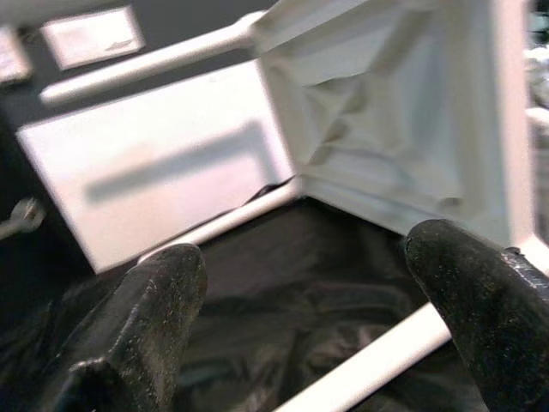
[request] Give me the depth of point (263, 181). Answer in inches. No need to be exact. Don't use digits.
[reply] Thirty-five inches
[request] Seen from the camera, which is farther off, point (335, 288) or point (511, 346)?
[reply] Point (335, 288)
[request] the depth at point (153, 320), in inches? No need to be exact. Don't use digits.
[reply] Three inches
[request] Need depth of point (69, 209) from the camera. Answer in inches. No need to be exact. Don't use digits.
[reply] Twenty-nine inches
